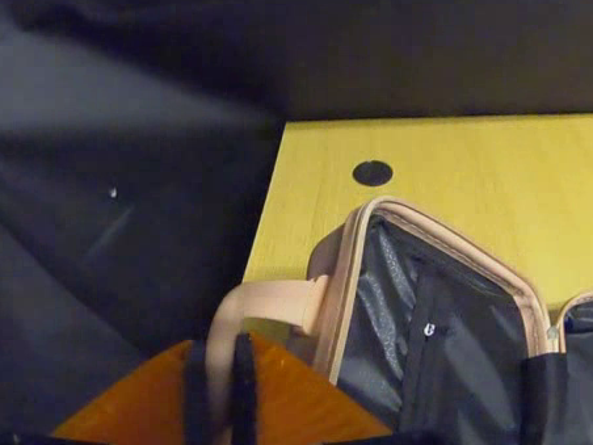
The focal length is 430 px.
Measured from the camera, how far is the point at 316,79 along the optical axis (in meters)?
0.553

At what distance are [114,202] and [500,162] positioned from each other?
59.0 centimetres

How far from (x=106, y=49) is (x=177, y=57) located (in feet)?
0.317

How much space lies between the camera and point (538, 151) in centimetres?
54.4

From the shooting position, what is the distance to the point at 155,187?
666 millimetres

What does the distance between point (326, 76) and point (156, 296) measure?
49.7 centimetres

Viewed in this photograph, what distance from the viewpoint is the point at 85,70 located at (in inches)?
18.45

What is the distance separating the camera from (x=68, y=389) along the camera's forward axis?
544 millimetres

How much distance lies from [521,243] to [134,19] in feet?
1.825

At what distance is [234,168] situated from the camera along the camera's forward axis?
0.719 meters

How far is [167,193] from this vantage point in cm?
68.8

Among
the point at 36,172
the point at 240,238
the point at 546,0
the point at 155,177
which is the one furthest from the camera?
the point at 240,238

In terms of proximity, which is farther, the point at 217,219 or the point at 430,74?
the point at 217,219

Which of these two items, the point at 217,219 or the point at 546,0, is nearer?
the point at 546,0

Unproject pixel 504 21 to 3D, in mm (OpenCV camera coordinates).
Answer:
(271, -259, 418)

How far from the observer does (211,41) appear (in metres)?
0.471

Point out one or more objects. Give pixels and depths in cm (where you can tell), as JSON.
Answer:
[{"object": "wooden table", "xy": [564, 166], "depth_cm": 51.5}, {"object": "pink suitcase", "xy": [512, 349]}]

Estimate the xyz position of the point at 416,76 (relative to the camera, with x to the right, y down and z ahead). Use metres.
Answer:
(0.173, -0.218, 0.532)
